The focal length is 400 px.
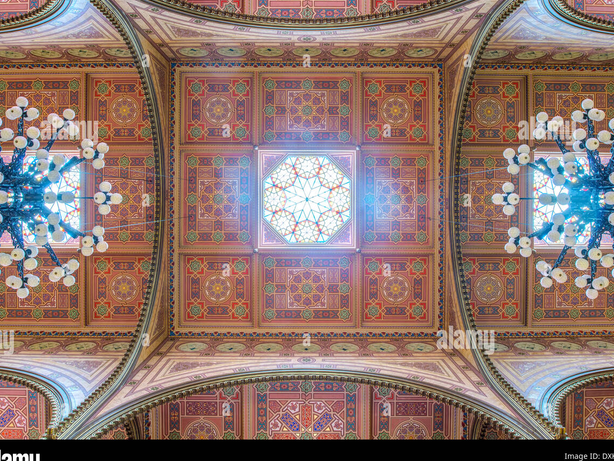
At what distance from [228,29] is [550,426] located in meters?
8.71

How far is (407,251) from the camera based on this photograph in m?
9.51

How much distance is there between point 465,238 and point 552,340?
2.97 metres

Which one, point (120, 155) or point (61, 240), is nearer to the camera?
point (61, 240)

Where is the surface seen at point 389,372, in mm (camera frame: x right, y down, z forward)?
(1523, 2619, 7348)

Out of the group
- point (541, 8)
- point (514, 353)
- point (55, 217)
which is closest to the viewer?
point (55, 217)

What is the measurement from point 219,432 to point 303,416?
6.19 ft

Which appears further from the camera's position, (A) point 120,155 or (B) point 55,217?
(A) point 120,155

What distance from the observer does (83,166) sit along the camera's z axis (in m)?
9.43

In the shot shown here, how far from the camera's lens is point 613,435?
336 inches

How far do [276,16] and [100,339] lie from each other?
26.4 ft

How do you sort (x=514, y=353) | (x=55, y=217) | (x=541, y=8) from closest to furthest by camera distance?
(x=55, y=217)
(x=541, y=8)
(x=514, y=353)

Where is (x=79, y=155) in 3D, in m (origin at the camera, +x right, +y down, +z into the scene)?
(-5.30, -1.75, 9.24)

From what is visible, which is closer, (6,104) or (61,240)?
(61,240)

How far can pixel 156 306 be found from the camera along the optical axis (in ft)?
29.0

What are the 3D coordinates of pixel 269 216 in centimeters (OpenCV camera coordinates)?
(-90, -35, 967)

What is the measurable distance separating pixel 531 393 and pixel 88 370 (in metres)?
8.16

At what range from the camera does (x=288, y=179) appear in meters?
9.69

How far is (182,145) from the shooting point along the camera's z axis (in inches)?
370

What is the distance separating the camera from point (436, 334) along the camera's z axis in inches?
363

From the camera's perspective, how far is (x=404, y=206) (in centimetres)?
952

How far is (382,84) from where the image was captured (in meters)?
9.36

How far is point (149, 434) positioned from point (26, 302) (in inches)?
169
